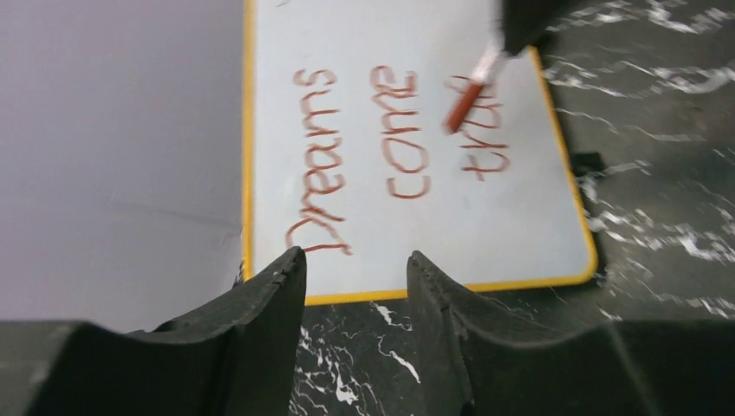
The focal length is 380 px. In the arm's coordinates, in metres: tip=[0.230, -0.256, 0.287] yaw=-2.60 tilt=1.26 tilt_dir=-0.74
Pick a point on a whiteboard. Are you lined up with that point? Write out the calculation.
Whiteboard: at (376, 188)
Where the gripper would land if it went straight down: (520, 284)
Error right in the picture ≈ -0.072 m
Error up in the picture ≈ 0.072 m
Picture right, in the arm's axes = (cos(yaw), sin(yaw)) = (cos(-2.60), sin(-2.60)) = (-0.857, -0.516)
Picture up, in the arm's axes = (-sin(yaw), cos(yaw)) = (0.516, -0.857)
Move = error right × picture right + error up × picture up = -0.072 × (-0.857, -0.516) + 0.072 × (0.516, -0.857) = (0.099, -0.025) m
New position = tip + move = (0.230, -0.256) + (0.099, -0.025) = (0.329, -0.281) m
Length of the move = √(0.099² + (-0.025)²) = 0.102 m
Lined up (within 0.02 m)? 0.102 ≥ 0.02, so no
